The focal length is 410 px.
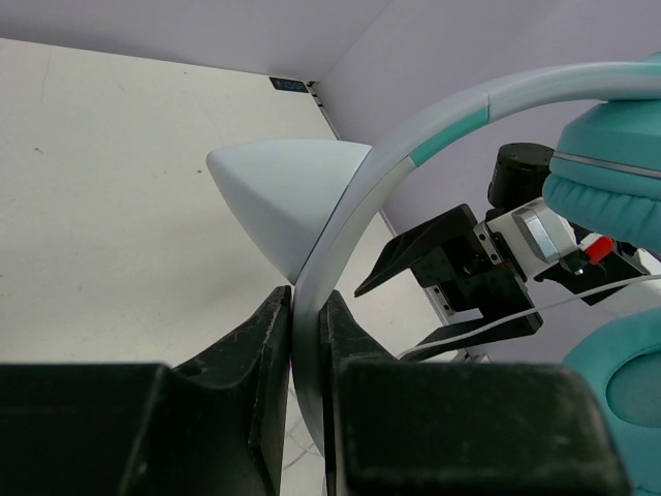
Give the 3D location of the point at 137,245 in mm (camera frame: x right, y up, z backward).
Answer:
(-231, 8, -505)

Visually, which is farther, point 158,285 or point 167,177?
point 167,177

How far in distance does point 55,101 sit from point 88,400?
0.621m

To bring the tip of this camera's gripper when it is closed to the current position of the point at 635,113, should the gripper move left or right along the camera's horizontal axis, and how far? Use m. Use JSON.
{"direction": "right", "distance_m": 0.092}

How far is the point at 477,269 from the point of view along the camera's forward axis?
36.4 centimetres

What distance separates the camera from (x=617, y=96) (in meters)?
0.112

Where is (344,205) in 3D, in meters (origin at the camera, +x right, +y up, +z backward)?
(0.007, 0.014, -0.123)

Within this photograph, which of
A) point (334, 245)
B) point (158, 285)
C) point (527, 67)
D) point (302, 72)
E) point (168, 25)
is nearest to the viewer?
point (334, 245)

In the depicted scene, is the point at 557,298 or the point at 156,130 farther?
the point at 557,298

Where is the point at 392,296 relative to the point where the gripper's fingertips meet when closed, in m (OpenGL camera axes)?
(0.142, -0.069, -0.641)

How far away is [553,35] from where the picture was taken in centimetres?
68.9

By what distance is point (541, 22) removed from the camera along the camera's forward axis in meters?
0.693

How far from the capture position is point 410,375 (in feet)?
0.114

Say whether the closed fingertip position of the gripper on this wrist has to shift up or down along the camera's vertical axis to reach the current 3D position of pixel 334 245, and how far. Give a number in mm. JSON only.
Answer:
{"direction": "up", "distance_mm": 19}

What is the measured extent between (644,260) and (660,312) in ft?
0.914

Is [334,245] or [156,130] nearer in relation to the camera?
[334,245]

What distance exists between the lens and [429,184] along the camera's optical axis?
879mm

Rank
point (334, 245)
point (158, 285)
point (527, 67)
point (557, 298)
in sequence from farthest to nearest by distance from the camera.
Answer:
point (557, 298) > point (527, 67) > point (158, 285) > point (334, 245)

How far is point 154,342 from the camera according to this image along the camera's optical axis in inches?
18.37

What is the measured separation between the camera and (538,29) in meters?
0.699

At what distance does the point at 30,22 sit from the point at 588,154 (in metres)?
0.673

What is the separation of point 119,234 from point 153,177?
0.351 feet

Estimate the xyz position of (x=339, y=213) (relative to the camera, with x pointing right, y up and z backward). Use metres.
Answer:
(0.005, 0.012, -0.124)

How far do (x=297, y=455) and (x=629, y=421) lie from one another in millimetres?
446

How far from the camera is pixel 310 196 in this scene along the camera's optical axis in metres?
0.131

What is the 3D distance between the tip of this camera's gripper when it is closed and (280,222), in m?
0.032
